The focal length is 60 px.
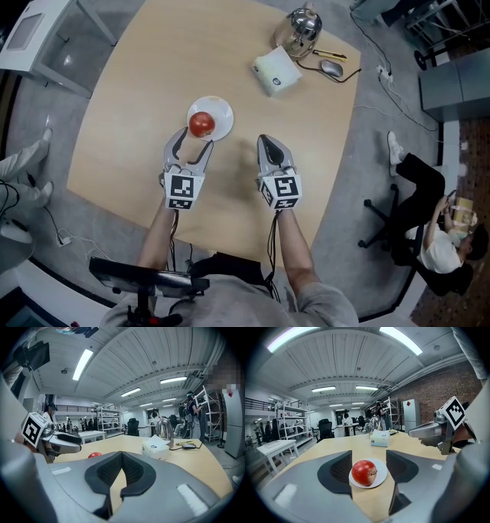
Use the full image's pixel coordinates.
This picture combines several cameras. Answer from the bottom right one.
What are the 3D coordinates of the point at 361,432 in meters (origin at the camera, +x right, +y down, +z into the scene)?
(-0.422, 0.602, 3.863)

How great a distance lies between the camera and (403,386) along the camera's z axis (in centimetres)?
245.7

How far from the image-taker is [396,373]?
1.942 meters

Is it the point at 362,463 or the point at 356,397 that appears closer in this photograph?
the point at 362,463

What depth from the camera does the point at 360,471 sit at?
12.5 cm

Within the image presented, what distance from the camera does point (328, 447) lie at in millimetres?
411

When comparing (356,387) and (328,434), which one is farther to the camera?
(356,387)

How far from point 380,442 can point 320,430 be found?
2126 millimetres

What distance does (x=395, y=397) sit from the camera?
3.130 meters

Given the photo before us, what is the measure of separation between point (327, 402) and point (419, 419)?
6014mm

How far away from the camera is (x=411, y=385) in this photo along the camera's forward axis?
80.69 inches

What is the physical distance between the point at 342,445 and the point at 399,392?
365.6cm

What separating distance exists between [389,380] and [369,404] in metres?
2.591

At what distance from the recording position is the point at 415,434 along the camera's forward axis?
0.508 feet

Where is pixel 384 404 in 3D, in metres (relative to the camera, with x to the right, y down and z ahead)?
(1.093, -1.330, 3.688)

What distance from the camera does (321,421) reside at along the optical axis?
1.722 metres

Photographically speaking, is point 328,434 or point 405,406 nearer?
point 328,434

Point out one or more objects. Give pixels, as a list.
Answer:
- brick wall (429,399)
